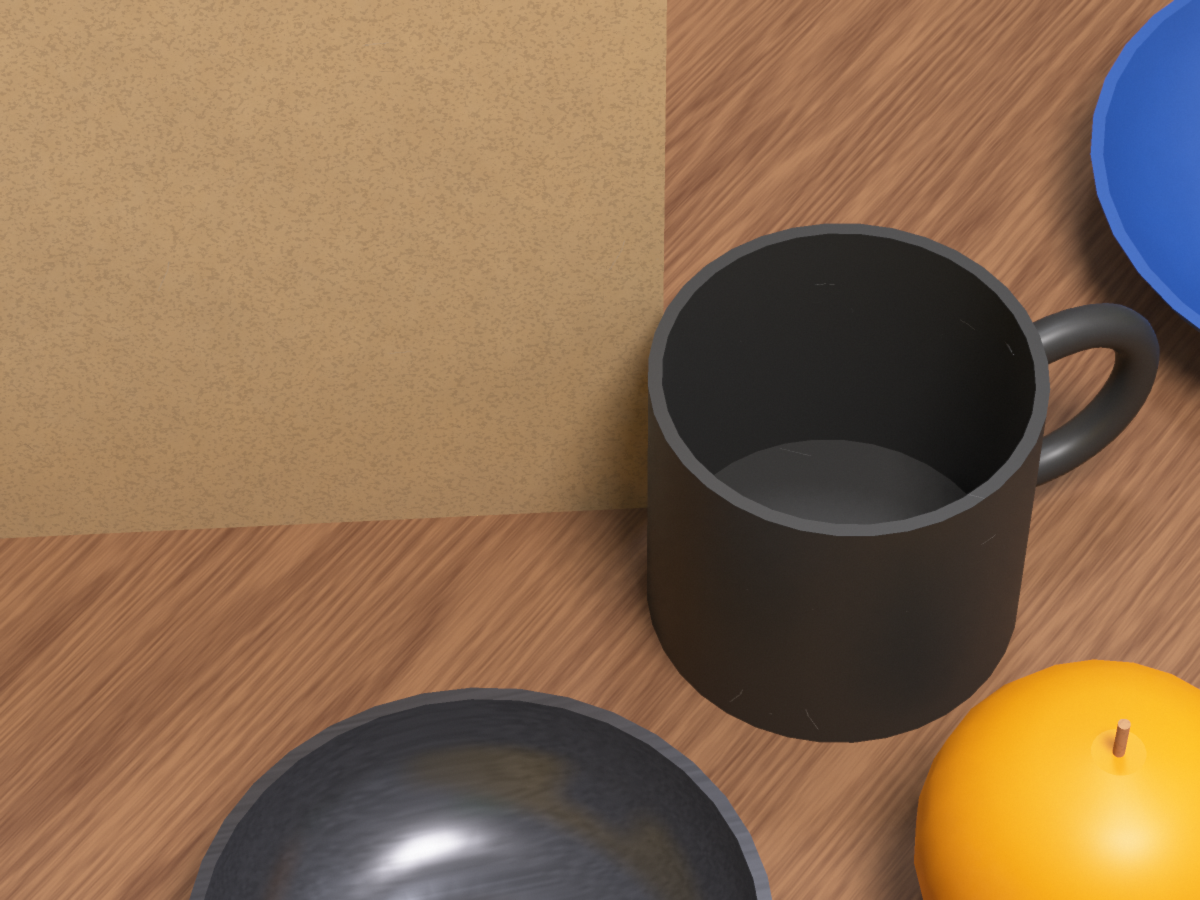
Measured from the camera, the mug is 842mm away.
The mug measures 90mm across.
